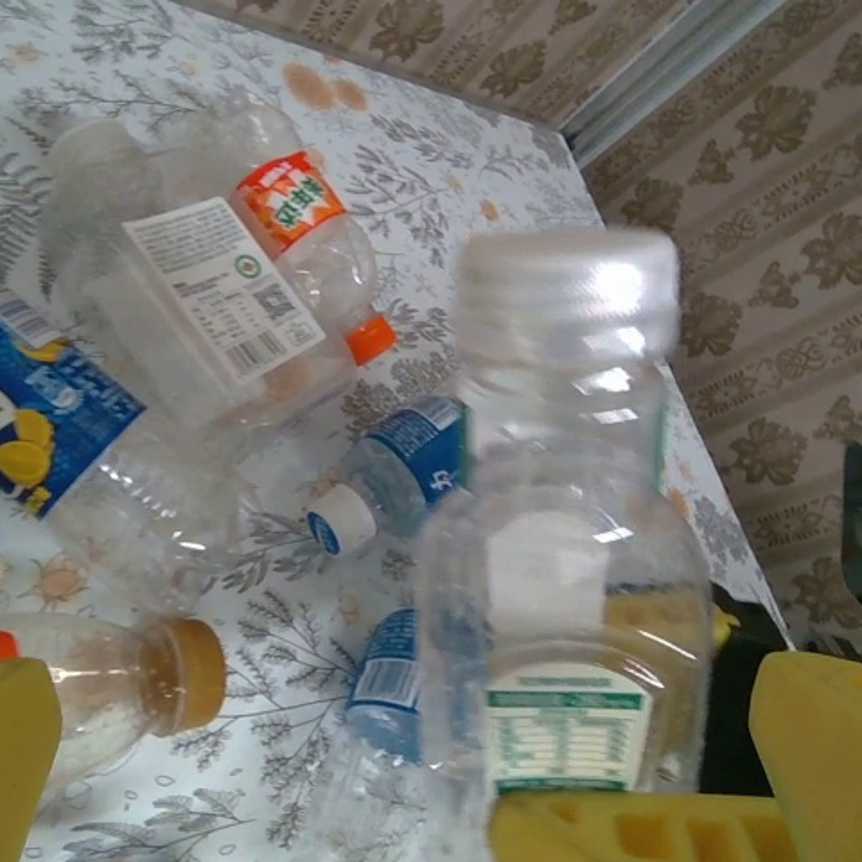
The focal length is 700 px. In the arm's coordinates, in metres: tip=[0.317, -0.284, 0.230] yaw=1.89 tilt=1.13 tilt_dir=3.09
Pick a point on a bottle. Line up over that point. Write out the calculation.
Bottle: pixel (139, 501)
Going straight down, the gripper lands at: (30, 790)
Error right in the picture ≈ 0.002 m
Error up in the picture ≈ 0.088 m
Picture right, in the arm's axes = (cos(yaw), sin(yaw)) = (cos(1.89), sin(1.89)) = (-0.314, 0.949)
Picture up, in the arm's axes = (-sin(yaw), cos(yaw)) = (-0.949, -0.314)
Move = error right × picture right + error up × picture up = 0.002 × (-0.314, 0.949) + 0.088 × (-0.949, -0.314) = (-0.084, -0.026) m
New position = tip + move = (0.317, -0.284) + (-0.084, -0.026) = (0.233, -0.310) m
Length of the move = √((-0.084)² + (-0.026)²) = 0.088 m
Lined up to begin with (within 0.02 m)? 0.088 ≥ 0.02, so no
